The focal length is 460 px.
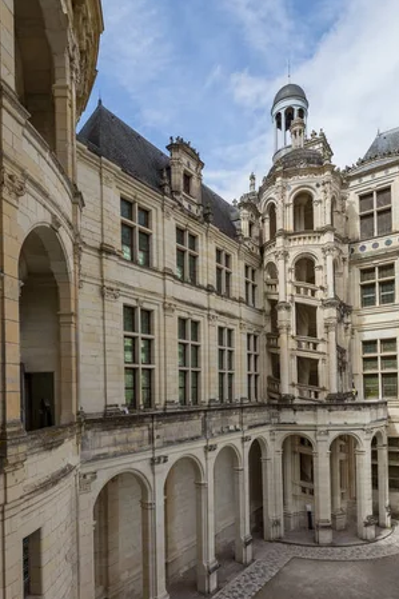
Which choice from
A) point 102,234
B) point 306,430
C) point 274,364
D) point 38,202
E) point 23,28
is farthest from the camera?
point 274,364

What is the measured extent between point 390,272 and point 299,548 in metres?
13.1

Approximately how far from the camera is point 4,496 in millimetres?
5712

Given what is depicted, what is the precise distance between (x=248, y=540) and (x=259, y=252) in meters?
12.6

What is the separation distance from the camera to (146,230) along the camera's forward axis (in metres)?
15.7

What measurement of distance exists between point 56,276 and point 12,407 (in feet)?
10.3

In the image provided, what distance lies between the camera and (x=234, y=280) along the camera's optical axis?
68.5 feet

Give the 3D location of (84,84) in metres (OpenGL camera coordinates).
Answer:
(-3.04, 5.69, -11.89)

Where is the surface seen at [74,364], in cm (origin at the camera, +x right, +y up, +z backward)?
(-233, -120, -866)

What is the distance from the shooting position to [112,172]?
13980 mm

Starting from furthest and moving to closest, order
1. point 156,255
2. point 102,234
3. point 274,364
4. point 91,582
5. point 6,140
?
1. point 274,364
2. point 156,255
3. point 102,234
4. point 91,582
5. point 6,140

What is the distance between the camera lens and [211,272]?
19.1 m

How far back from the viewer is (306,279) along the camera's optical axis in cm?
2397

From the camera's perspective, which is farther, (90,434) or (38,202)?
(90,434)

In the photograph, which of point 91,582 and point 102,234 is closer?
point 91,582

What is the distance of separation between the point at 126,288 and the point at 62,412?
6288mm

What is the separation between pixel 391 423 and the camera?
2245cm

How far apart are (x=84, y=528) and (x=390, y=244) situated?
18.7 meters

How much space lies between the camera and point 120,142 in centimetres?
1637

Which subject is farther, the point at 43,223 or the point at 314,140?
the point at 314,140

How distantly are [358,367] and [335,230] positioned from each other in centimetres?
720

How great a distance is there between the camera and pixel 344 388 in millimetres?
22592

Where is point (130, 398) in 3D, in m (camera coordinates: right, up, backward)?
(-2.17, -3.06, -14.68)
